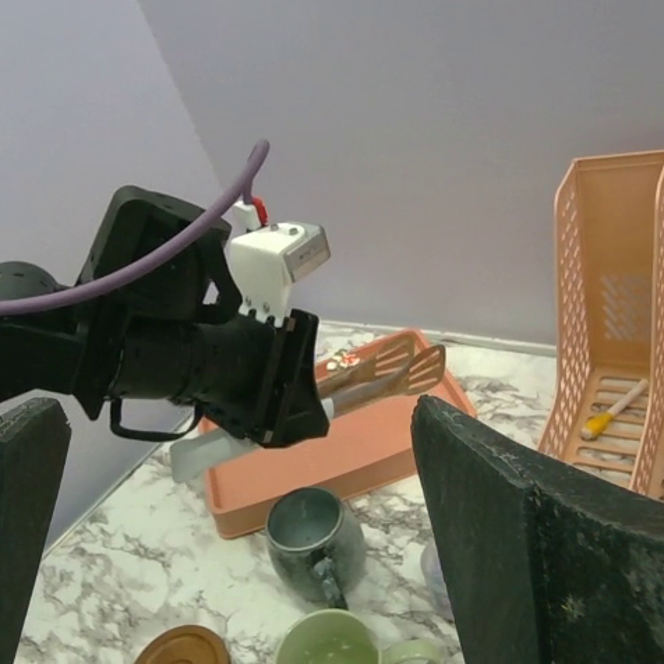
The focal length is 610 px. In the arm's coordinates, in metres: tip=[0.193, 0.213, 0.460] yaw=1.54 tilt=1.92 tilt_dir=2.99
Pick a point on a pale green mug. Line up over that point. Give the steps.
Pale green mug: at (329, 636)
Where the gripper would land: below the picture
Offset right in the picture ≈ -0.064 m
Offset up in the picture ≈ 0.195 m
Picture right, in the arm's axes = (cos(yaw), sin(yaw)) = (cos(1.54), sin(1.54)) = (0.031, 1.000)
Picture up, in the arm's axes = (-sin(yaw), cos(yaw)) = (-1.000, 0.031)
Move = offset right × picture right + offset up × picture up = -0.064 × (0.031, 1.000) + 0.195 × (-1.000, 0.031) = (-0.197, -0.058) m
Goal = tip + move = (0.193, 0.213) + (-0.197, -0.058) = (-0.004, 0.155) m
Length of the move = √((-0.197)² + (-0.058)²) = 0.205 m
Lined up before the move (within 0.02 m)? 0.205 ≥ 0.02, so no
